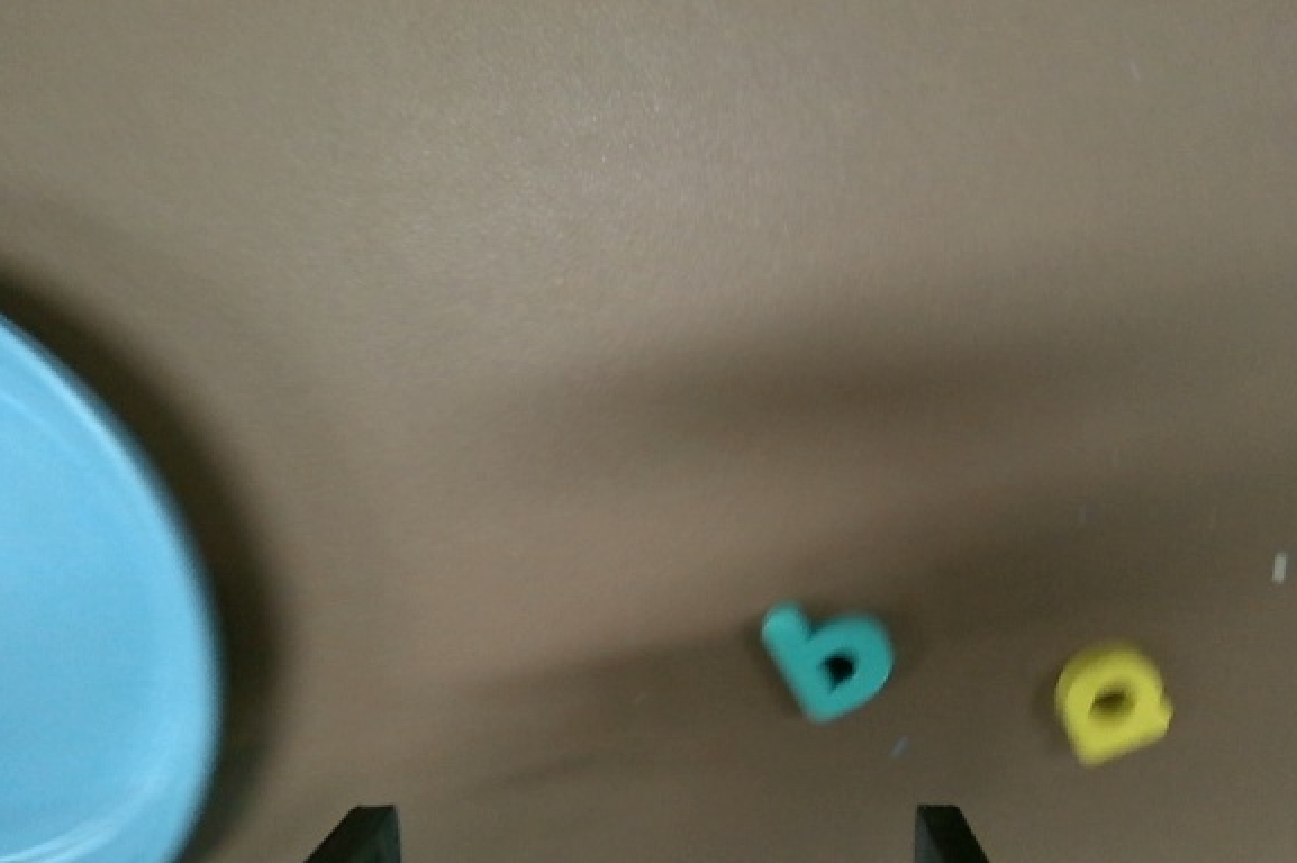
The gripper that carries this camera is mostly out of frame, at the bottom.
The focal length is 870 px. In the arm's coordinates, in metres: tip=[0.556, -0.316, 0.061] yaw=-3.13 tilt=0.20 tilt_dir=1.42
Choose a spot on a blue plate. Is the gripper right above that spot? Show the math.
Blue plate: pixel (102, 619)
Going straight down, the gripper lands at: (683, 663)
Offset right in the picture: about -0.144 m
Offset up in the picture: about 0.019 m
Picture right, in the arm's axes = (cos(yaw), sin(yaw)) = (cos(-3.13), sin(-3.13)) = (-1.000, -0.012)
Picture up, in the arm's axes = (-sin(yaw), cos(yaw)) = (0.012, -1.000)
Move = offset right * picture right + offset up * picture up = -0.144 * (-1.000, -0.012) + 0.019 * (0.012, -1.000) = (0.144, -0.017) m
New position = tip + move = (0.556, -0.316) + (0.144, -0.017) = (0.700, -0.333) m
Distance to move = sqrt(0.144^2 + (-0.017)^2) = 0.145 m
Lined up (within 0.02 m)? 0.145 >= 0.02, so no
